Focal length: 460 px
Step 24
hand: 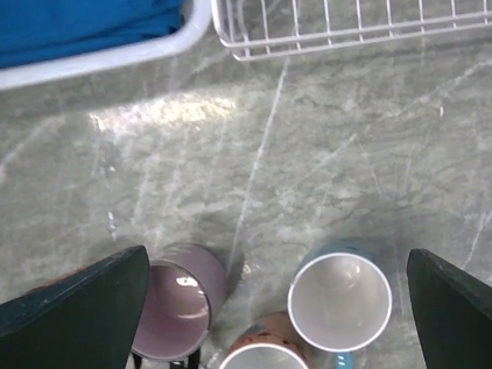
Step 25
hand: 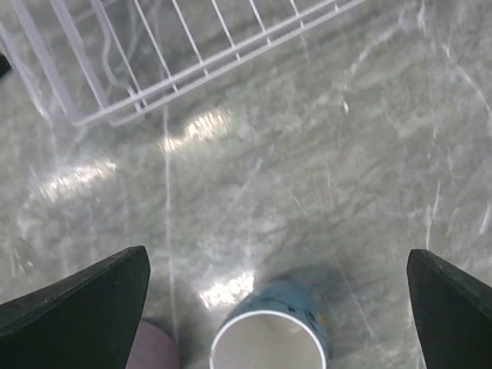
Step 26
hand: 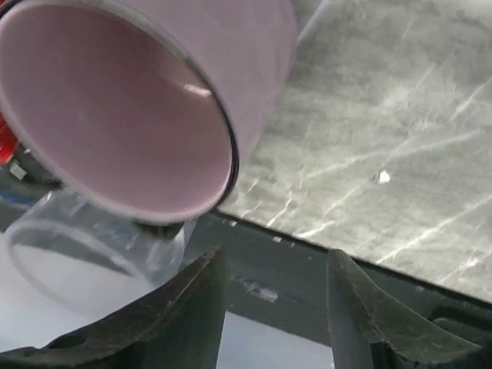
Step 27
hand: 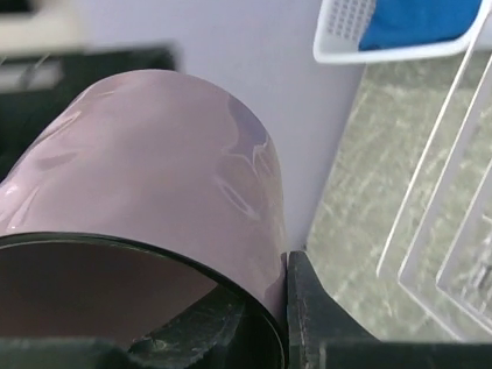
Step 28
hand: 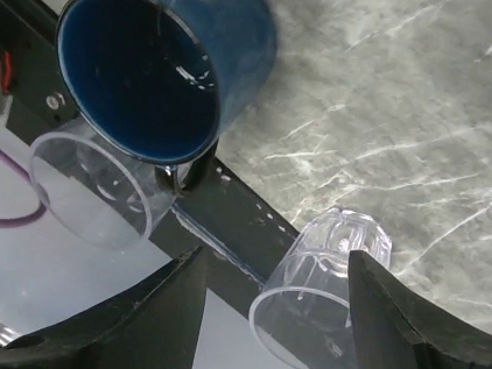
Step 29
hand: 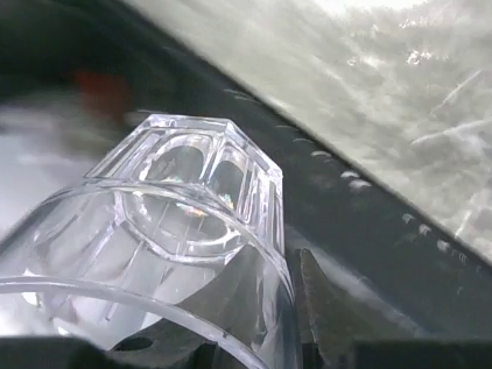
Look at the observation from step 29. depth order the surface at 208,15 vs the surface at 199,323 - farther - The surface at 208,15
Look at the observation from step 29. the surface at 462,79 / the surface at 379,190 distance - 75 mm
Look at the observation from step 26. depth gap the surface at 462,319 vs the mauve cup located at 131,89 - 84 mm
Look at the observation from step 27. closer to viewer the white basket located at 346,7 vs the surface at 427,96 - The surface at 427,96
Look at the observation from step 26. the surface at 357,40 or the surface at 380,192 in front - The surface at 357,40
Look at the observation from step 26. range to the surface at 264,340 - 409 mm
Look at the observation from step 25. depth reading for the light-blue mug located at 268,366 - 356 mm
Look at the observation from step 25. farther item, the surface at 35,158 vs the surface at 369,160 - The surface at 35,158
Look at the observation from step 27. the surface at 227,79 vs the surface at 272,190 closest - The surface at 272,190
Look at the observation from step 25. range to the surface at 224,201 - 409 mm
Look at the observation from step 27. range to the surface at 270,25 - 744 mm
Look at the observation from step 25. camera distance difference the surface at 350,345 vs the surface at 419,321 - 275 mm
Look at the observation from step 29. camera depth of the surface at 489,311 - 247 mm
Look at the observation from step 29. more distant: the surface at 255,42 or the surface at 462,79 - The surface at 255,42
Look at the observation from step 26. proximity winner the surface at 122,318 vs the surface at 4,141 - The surface at 122,318
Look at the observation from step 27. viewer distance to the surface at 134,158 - 114 mm
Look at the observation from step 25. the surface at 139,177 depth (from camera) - 421 mm
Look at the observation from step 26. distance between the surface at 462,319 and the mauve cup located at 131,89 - 250 mm
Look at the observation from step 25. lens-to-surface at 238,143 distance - 399 mm
